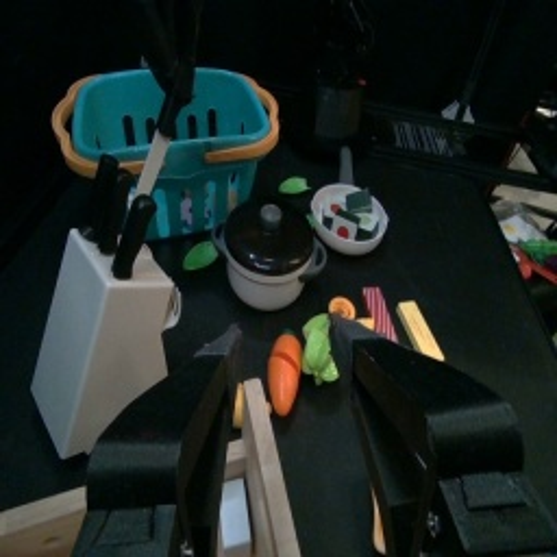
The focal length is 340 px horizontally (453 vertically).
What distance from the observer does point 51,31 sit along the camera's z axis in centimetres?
51.2

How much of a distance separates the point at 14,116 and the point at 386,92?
80.9 centimetres

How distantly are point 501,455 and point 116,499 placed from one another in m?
0.080

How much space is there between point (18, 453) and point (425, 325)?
451mm

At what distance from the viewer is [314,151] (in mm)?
663

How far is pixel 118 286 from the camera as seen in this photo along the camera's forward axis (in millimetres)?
260

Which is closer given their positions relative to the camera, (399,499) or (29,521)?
(399,499)

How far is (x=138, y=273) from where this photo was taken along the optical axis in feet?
0.924

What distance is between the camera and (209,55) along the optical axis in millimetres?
836

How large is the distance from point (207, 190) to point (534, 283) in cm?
80.9

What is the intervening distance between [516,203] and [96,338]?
1146 mm

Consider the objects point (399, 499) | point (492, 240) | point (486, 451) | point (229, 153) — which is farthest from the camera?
point (492, 240)

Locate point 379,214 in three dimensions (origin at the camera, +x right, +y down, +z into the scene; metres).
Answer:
(0.162, -0.082, 0.549)

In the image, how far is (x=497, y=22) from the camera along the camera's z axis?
0.794m

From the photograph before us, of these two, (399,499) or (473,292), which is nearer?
(399,499)

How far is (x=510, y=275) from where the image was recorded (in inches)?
21.00

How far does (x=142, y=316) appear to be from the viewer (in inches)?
11.23

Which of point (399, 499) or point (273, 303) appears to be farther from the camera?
point (273, 303)

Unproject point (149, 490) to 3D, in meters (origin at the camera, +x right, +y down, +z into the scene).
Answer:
(-0.026, 0.032, 0.069)

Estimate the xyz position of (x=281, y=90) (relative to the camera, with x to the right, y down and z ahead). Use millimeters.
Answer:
(6, -346, 817)

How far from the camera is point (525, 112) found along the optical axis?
88.1cm

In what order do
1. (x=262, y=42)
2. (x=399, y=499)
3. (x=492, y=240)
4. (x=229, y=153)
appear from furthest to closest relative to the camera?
(x=262, y=42)
(x=492, y=240)
(x=229, y=153)
(x=399, y=499)

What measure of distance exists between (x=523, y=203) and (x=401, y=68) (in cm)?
49.8
